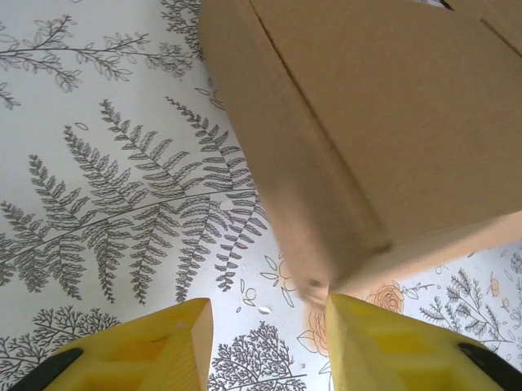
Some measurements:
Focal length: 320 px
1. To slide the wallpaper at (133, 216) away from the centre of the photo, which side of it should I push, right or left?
right
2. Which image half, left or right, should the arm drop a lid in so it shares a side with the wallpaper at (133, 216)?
left
